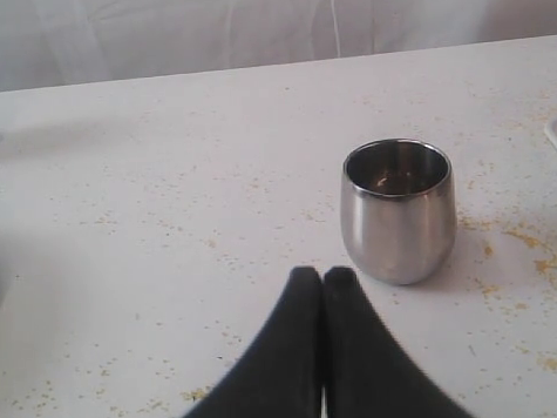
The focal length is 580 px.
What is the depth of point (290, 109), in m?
0.608
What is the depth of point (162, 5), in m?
0.762
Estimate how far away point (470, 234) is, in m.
0.409
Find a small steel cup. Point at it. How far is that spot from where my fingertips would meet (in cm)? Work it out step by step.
Where the fingertips would meet: at (322, 309), depth ≈ 12.0 cm
Small steel cup: at (398, 181), depth ≈ 39.1 cm
Ahead = object depth - fingertip depth = 39.1 - 12.0 = 27.1 cm
Right of the fingertips ≈ 5.5 cm
Down from the fingertips ≈ -1.4 cm
Total distance = √(ahead² + right² + down²) = √(27.1² + 5.5² + (-1.4)²) = 27.7 cm
